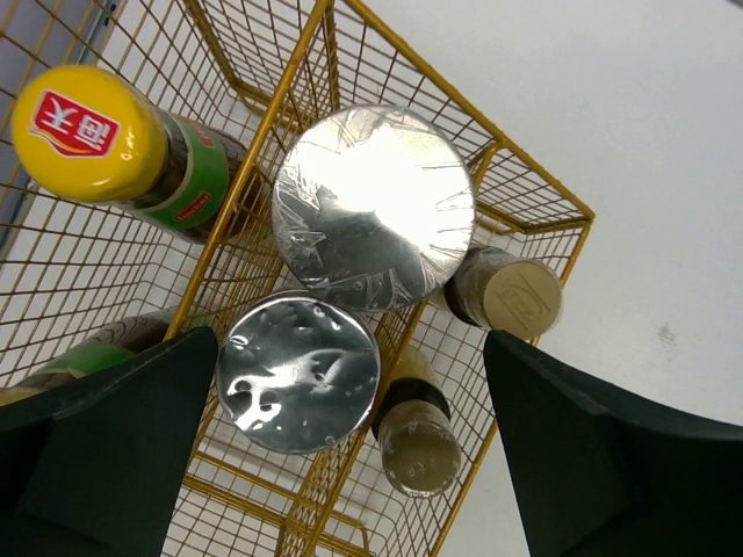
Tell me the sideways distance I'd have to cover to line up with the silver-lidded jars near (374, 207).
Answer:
right by 0.008 metres
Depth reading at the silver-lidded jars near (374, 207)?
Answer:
around 0.150 metres
